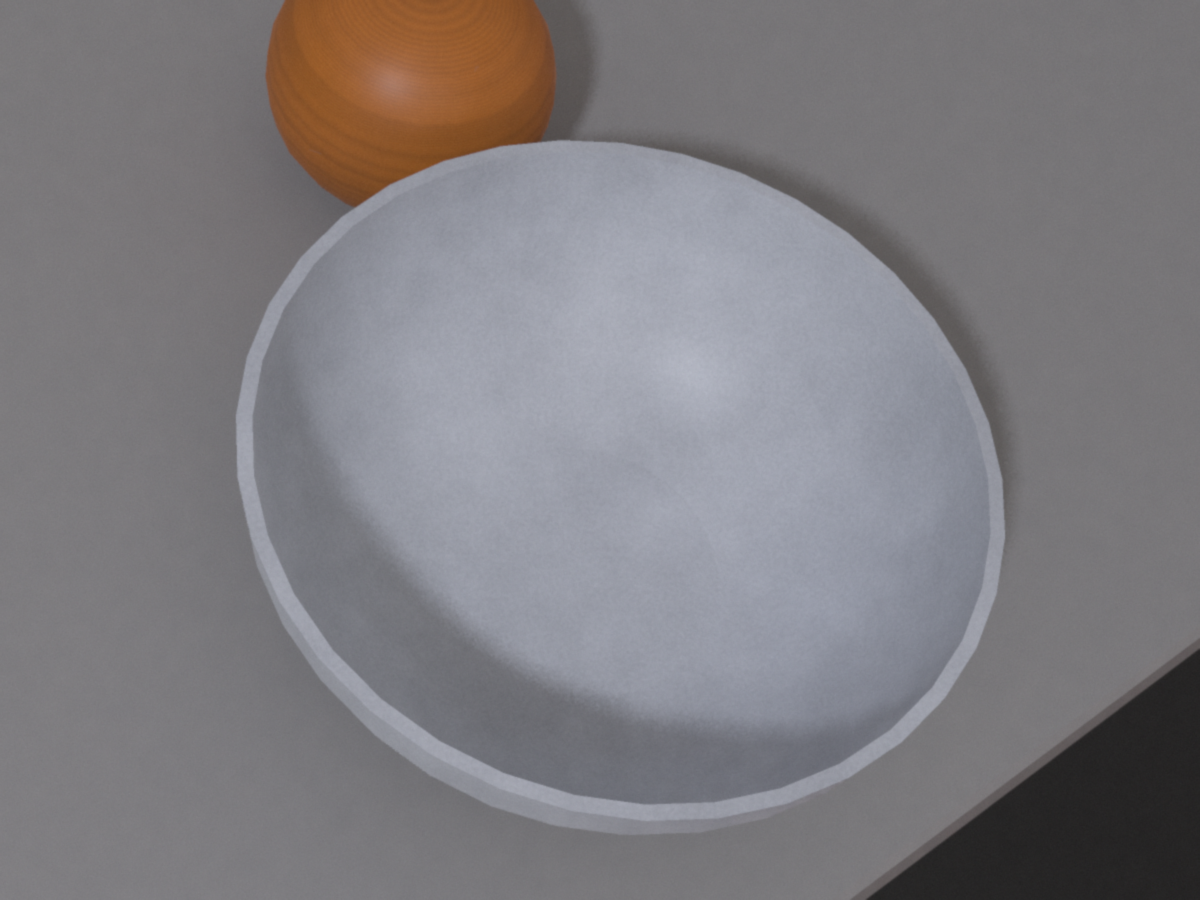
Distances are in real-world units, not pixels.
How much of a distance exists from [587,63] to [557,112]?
1.9 centimetres

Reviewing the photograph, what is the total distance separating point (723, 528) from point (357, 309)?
0.093m

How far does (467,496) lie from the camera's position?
0.439 metres

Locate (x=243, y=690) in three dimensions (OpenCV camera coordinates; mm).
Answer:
(-72, 49, 411)

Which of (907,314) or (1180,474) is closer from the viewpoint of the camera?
(907,314)

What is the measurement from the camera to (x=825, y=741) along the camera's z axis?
0.400 m

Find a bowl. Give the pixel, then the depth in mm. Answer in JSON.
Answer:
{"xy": [617, 487], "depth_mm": 448}

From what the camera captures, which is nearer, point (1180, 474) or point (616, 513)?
point (616, 513)

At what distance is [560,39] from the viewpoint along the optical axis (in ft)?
1.698

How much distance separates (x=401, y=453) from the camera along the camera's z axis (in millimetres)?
436

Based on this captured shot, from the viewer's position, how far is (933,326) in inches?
16.67

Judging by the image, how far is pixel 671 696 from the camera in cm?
42.4

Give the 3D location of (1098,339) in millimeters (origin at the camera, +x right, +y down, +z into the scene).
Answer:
(123, -27, 502)

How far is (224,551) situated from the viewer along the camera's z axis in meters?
0.426

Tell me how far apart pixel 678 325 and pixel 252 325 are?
9.5 centimetres

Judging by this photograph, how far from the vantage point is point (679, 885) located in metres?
0.408

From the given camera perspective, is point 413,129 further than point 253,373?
Yes

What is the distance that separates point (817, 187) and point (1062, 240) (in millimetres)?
65
